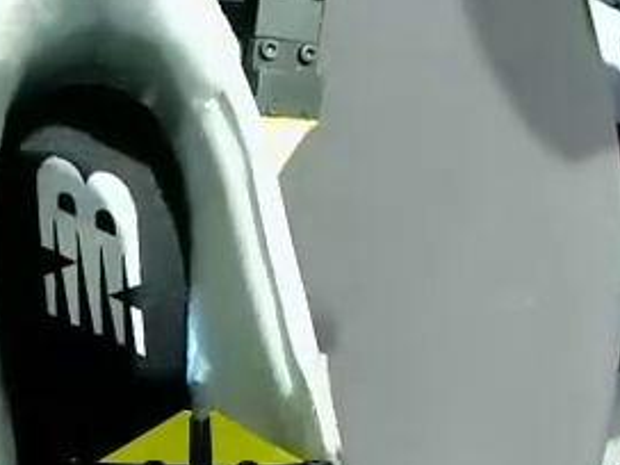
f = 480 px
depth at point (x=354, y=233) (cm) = 20.5
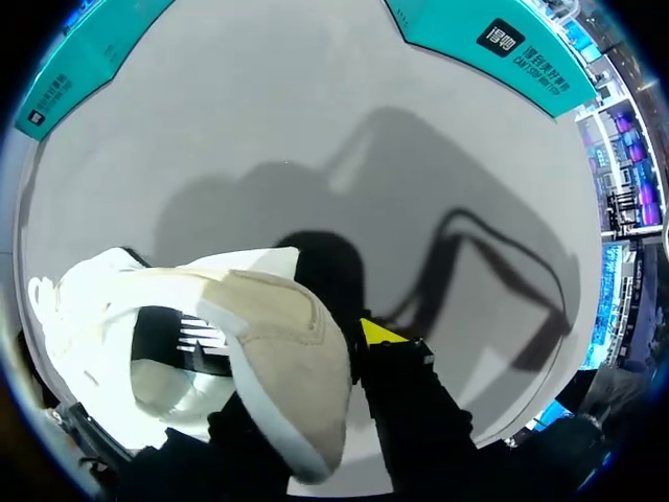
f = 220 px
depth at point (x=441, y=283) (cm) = 16.4
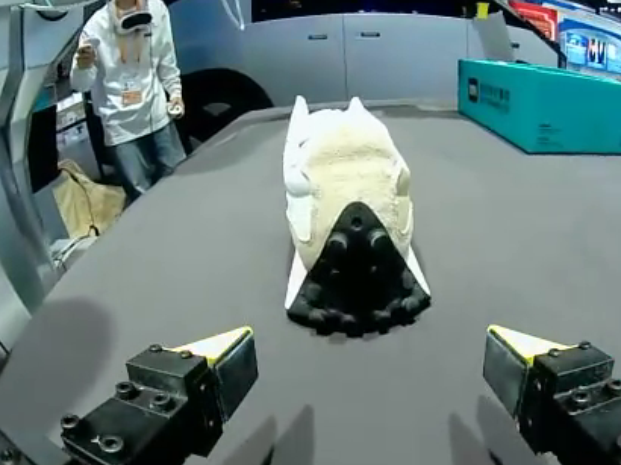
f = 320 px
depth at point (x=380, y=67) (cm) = 230.9
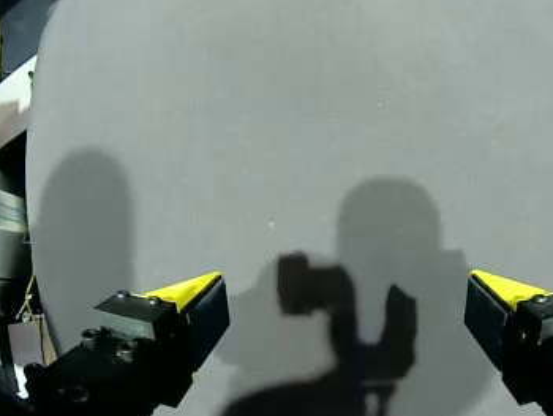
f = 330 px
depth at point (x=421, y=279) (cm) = 21.2
